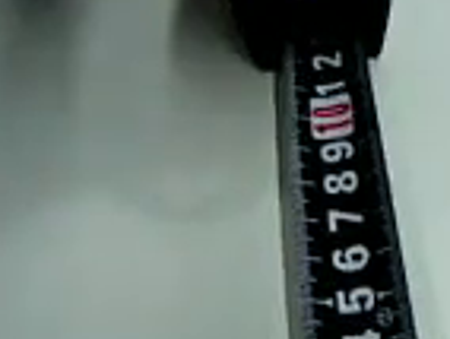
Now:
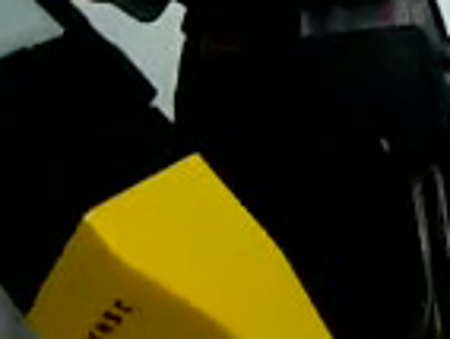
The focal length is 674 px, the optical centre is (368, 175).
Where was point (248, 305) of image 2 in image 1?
out of view
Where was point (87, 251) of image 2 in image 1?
out of view
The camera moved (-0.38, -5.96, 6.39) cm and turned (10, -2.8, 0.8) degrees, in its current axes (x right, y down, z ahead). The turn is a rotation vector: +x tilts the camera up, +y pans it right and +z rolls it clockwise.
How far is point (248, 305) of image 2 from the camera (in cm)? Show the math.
Match in image 1: out of view, so can't triangulate
Depth by eye ≈ 8.3 cm
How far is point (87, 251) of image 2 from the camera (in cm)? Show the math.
Match in image 1: out of view, so can't triangulate
Depth by eye ≈ 7.6 cm
